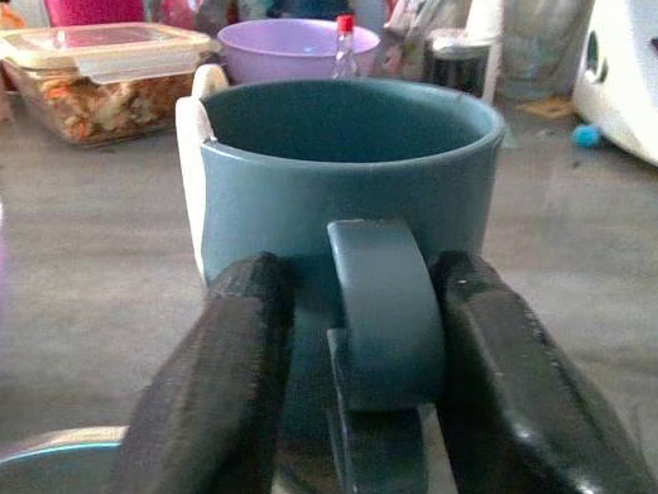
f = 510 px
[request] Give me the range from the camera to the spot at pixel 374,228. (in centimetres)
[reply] 9.6 centimetres
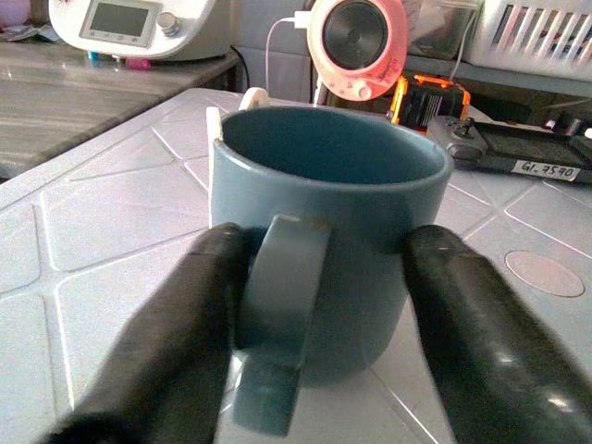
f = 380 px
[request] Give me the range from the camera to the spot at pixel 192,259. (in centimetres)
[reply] 7.8 centimetres
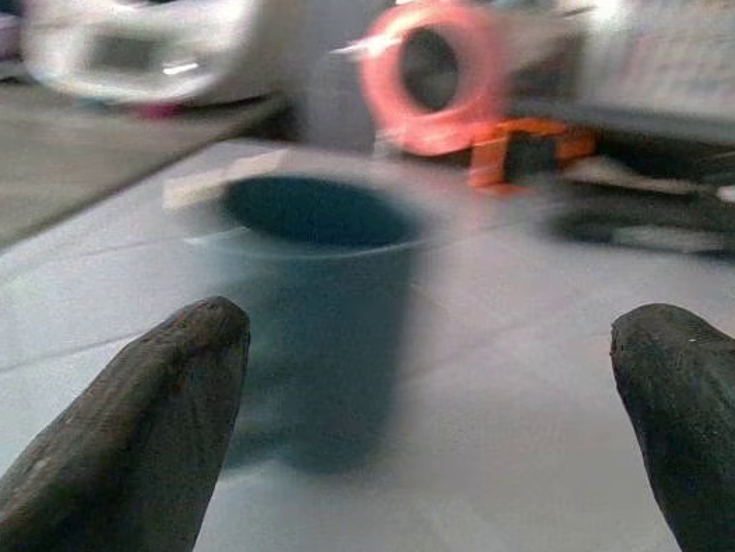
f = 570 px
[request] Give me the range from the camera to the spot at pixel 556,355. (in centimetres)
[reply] 29.6 centimetres
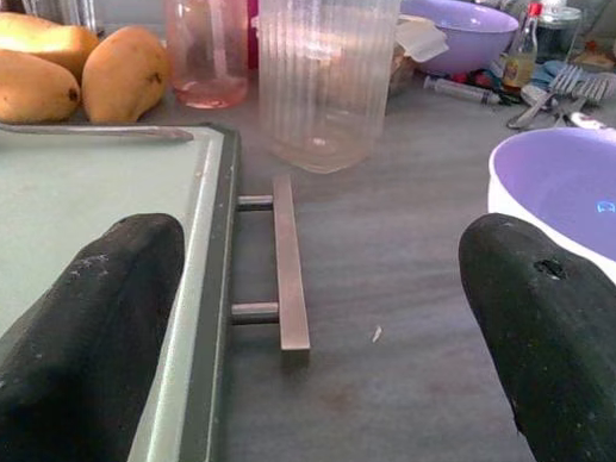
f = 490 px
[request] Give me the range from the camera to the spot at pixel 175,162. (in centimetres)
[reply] 28.7 centimetres
